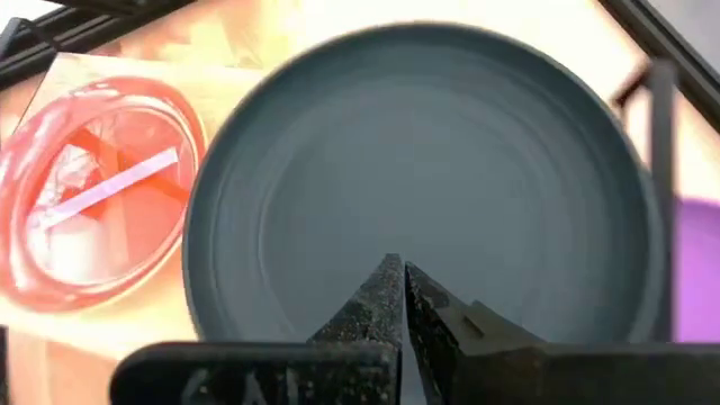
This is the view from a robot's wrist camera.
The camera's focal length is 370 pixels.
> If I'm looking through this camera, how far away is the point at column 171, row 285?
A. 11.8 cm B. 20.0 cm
B
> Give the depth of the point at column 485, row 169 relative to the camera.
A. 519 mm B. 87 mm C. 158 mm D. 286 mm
C
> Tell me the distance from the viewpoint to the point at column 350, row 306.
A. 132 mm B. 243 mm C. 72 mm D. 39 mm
C
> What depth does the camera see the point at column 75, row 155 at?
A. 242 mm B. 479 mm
A
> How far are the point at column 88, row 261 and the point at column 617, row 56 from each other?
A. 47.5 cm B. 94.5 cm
A
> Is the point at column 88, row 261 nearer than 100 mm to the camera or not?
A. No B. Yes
A
